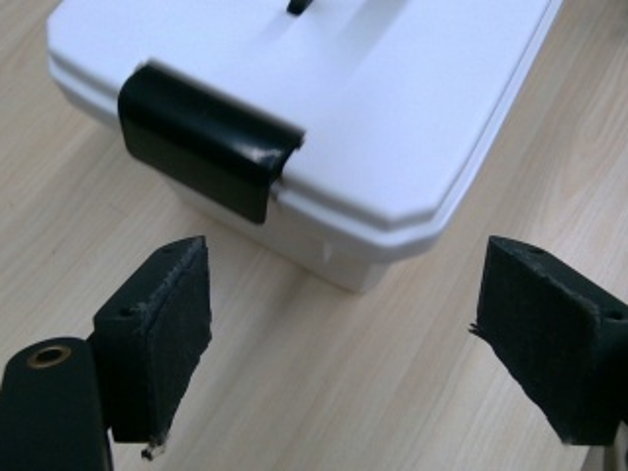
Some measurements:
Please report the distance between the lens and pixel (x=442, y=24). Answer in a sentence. The camera is separated from pixel (x=442, y=24) by 16.2 centimeters.
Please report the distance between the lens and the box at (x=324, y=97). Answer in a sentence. The camera is separated from the box at (x=324, y=97) by 15.1 centimeters.
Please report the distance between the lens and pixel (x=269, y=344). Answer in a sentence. The camera is separated from pixel (x=269, y=344) by 26.3 centimeters.
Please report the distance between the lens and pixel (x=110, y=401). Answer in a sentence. The camera is separated from pixel (x=110, y=401) by 7.0 centimeters.
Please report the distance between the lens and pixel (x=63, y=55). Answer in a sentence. The camera is separated from pixel (x=63, y=55) by 16.1 centimeters.
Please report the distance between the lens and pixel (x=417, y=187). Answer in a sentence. The camera is separated from pixel (x=417, y=187) by 13.9 centimeters.
